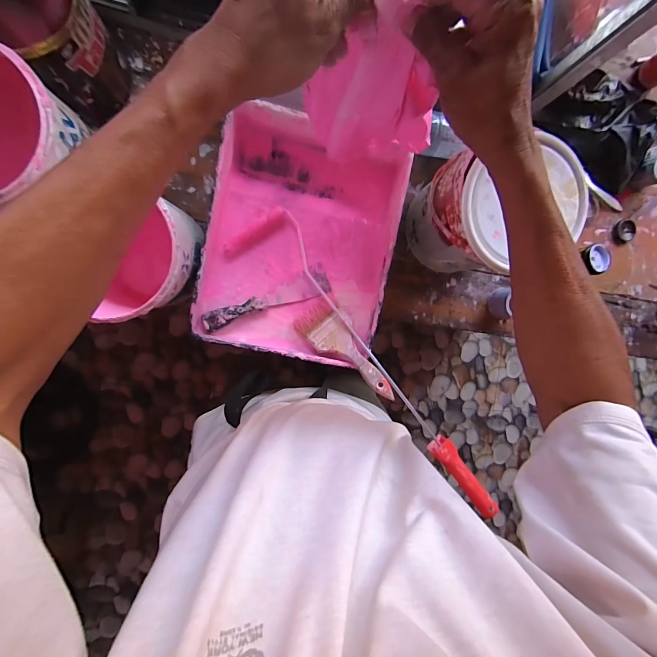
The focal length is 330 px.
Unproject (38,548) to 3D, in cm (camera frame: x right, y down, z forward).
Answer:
(-12.6, 9.6, 14.4)

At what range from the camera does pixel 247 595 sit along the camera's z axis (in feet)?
0.629

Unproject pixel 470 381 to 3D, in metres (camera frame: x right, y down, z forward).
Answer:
(0.635, 0.236, 1.474)

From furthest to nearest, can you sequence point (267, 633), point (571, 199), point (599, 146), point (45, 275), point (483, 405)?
point (483, 405) > point (599, 146) > point (571, 199) > point (267, 633) > point (45, 275)

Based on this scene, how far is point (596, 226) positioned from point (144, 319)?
1.374 m

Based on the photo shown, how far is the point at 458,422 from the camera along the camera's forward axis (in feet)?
4.894

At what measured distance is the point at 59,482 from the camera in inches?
49.58

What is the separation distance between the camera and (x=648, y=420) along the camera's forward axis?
1644 mm

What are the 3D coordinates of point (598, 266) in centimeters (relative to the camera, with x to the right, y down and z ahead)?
(49.9, -11.6, 61.0)

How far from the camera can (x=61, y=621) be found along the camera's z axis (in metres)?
0.144

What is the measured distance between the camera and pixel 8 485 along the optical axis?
145mm

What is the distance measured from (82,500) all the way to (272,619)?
5.118ft

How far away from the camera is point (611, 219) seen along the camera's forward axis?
67.1 cm

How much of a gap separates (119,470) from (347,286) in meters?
1.295

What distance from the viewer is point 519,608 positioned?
186 mm

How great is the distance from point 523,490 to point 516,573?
92 millimetres

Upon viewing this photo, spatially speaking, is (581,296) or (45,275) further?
(581,296)

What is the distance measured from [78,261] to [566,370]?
34.2 centimetres

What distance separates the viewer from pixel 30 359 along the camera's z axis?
0.169m

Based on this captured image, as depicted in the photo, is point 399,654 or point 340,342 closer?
point 399,654

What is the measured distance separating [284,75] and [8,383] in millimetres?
223

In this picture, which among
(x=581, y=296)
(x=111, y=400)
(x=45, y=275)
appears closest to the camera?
(x=45, y=275)

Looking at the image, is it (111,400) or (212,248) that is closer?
(212,248)
